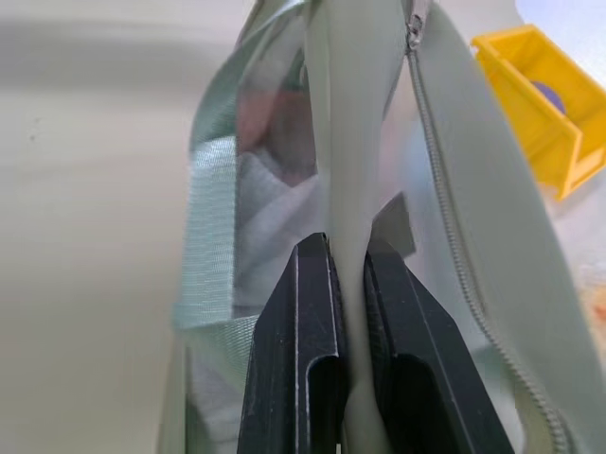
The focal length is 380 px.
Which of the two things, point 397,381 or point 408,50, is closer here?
point 397,381

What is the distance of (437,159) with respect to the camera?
0.098 metres

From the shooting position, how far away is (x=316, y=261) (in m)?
0.071

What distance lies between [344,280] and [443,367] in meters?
0.024

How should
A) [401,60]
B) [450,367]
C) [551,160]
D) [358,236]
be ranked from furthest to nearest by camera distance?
1. [551,160]
2. [401,60]
3. [358,236]
4. [450,367]

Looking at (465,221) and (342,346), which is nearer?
(342,346)

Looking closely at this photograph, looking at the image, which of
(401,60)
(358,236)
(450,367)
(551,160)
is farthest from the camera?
(551,160)

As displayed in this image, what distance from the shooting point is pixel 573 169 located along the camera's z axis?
1.166ft

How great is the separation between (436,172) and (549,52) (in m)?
0.448

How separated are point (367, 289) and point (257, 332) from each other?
22mm

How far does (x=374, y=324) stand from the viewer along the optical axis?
0.211 ft

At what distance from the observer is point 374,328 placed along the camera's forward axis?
6.4cm

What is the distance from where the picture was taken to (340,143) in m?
0.084

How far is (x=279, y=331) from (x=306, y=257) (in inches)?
0.64

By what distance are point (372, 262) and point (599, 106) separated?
1.533 feet

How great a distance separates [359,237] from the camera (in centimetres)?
7.6

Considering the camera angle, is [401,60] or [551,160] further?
[551,160]

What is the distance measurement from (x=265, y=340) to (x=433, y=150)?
6.9cm

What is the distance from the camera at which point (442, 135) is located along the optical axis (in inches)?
4.00

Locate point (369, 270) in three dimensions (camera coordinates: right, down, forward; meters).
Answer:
(0.014, 0.008, 0.071)

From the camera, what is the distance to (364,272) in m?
0.073

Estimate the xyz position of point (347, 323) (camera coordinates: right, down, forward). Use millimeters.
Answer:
(9, 18, 68)

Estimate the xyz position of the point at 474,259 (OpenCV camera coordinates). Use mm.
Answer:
(42, 8, 87)
